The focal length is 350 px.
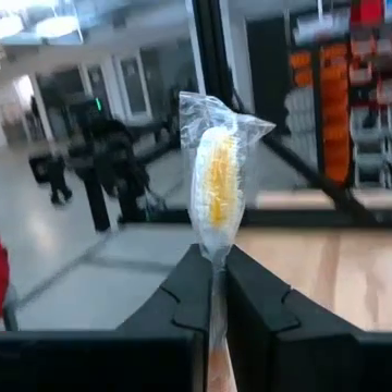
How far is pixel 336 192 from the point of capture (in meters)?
0.590

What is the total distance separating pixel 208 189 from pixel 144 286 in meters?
2.096

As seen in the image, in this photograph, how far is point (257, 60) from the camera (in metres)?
3.374

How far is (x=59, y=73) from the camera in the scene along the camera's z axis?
4.549 meters

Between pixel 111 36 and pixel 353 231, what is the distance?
4.601 metres

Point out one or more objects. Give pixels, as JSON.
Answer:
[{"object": "clear crinkly wrapper", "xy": [217, 179]}]

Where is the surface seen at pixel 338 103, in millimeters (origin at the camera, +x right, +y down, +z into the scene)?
(884, -582, 2248)

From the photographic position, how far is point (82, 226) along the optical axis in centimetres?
322.3

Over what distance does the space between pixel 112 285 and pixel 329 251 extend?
184.3 centimetres

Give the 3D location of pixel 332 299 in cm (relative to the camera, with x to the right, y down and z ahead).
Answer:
(16.9, 12.8, 44.5)

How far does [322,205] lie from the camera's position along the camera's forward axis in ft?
2.180

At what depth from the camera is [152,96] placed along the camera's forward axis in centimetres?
470.6

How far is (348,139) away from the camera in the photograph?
2190mm

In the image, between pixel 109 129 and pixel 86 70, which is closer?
pixel 109 129

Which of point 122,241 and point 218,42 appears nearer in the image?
point 218,42

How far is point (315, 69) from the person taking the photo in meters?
2.285

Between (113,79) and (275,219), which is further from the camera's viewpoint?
(113,79)

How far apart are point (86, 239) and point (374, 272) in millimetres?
2708
